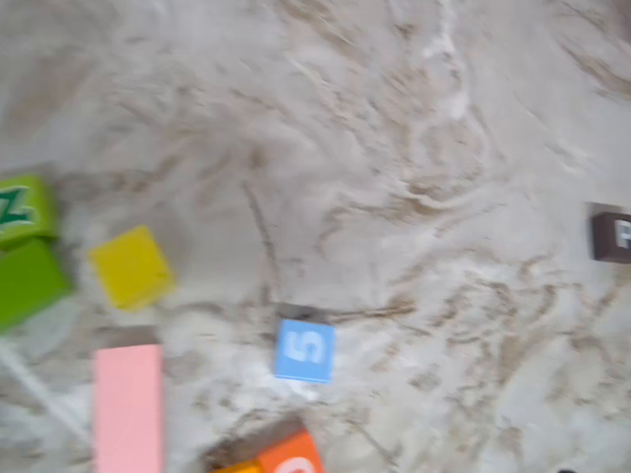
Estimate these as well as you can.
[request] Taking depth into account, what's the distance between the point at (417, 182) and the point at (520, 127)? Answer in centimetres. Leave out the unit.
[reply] 9.0
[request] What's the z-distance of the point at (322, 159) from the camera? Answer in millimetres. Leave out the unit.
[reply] 272
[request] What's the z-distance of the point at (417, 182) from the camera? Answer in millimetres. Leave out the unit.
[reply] 279
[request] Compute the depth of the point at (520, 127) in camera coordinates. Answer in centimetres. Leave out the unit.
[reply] 30.1
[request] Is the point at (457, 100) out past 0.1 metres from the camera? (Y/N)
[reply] Y
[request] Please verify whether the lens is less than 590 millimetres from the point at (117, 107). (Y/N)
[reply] Y
